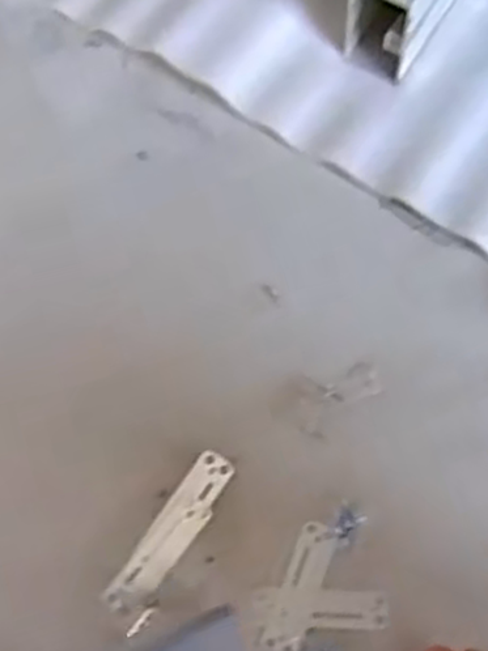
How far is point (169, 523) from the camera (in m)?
0.667
